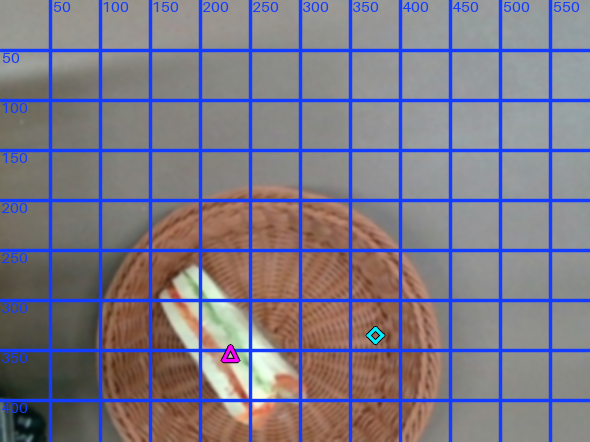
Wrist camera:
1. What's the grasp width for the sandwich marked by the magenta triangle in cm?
I'd say 5.7 cm.
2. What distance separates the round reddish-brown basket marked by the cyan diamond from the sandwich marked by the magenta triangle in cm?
Estimated: 14.8 cm.
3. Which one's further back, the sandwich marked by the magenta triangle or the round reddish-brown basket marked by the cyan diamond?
That's the round reddish-brown basket.
